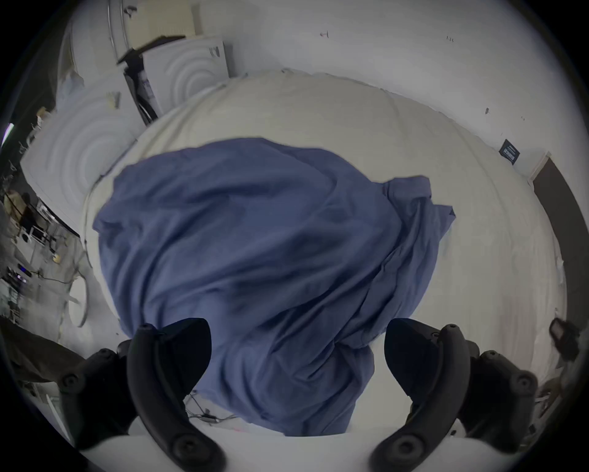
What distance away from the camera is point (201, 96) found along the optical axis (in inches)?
18.31

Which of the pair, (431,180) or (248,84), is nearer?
(431,180)

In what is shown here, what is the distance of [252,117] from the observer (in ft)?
1.081

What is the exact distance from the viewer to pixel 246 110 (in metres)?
0.353

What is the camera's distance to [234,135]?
292mm

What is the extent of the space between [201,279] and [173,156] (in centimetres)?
25.9

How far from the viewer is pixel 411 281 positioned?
0.155 metres

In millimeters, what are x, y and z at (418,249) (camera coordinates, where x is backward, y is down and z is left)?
(-173, 15, -145)

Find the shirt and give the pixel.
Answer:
(254, 242)

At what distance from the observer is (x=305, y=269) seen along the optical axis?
0.546 ft

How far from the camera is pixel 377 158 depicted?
0.833 ft

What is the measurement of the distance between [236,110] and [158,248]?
0.387m

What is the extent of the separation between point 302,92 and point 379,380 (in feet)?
2.162

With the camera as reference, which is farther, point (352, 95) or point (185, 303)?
point (352, 95)

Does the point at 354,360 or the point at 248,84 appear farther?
the point at 248,84

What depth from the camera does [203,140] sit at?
29.3cm

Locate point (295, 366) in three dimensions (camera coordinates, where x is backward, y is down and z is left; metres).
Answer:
(-0.124, 0.111, 0.000)

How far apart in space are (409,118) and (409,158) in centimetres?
26.8
